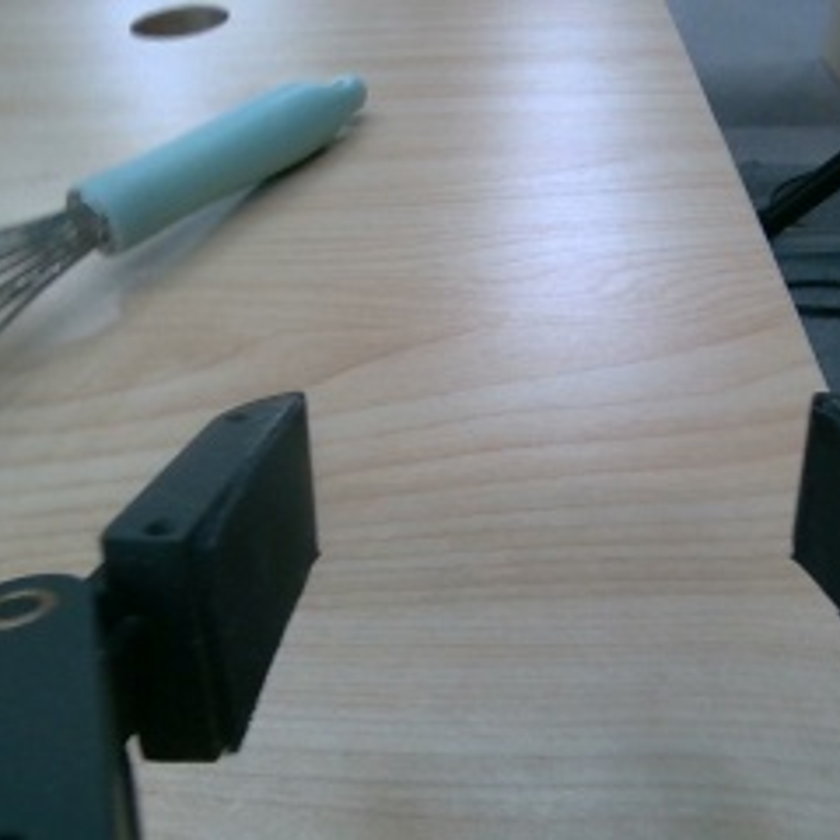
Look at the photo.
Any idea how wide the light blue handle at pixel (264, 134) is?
Something like 0.9in.
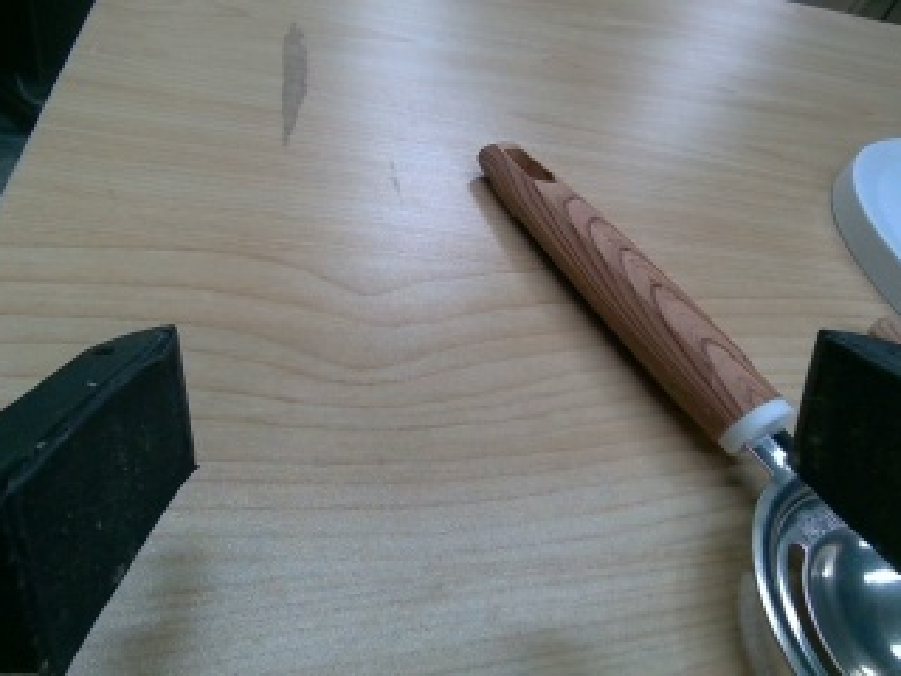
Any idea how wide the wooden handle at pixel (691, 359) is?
Something like 0.8in.
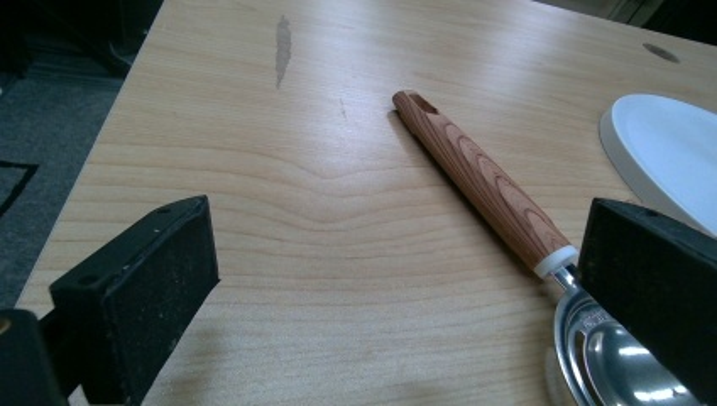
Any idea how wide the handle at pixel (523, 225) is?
Something like 0.7in.
